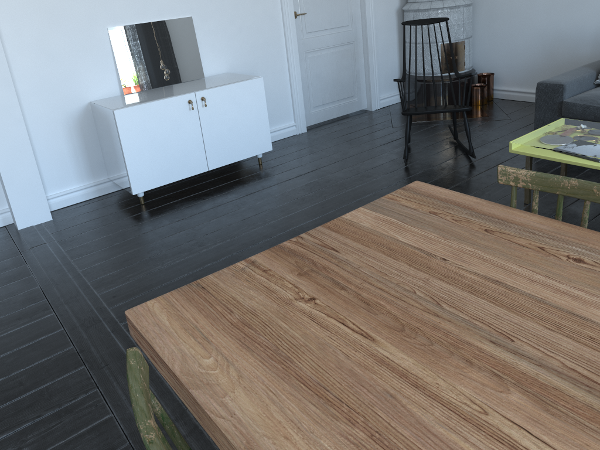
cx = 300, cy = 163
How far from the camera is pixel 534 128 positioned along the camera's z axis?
4.13 meters

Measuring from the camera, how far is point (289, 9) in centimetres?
475

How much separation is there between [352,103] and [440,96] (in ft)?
3.04

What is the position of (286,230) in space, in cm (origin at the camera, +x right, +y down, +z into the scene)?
(-8, 40, 311)

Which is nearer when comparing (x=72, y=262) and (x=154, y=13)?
(x=72, y=262)

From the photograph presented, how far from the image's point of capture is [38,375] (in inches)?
82.8

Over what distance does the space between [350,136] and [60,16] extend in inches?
103

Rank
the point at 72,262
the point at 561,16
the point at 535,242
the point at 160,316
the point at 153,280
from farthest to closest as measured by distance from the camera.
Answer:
the point at 561,16 > the point at 72,262 > the point at 153,280 > the point at 535,242 > the point at 160,316

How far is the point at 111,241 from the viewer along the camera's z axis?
3.24 metres

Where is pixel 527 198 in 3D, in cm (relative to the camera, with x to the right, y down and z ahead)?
(136, 21, 308)

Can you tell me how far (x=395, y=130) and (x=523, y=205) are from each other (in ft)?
6.29

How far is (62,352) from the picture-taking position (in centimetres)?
223

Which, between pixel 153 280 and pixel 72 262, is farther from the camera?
pixel 72 262

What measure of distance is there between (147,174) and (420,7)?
10.7 ft

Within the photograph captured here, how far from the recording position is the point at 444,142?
172 inches

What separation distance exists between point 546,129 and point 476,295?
10909 millimetres

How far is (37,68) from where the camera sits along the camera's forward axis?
3.61 meters

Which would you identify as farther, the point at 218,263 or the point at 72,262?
the point at 72,262

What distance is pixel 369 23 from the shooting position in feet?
17.7

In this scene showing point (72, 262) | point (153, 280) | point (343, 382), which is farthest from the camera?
point (72, 262)

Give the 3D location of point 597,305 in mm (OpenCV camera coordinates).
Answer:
(595, 284, 1032)

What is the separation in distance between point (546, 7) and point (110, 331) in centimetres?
470

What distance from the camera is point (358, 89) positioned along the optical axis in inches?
220
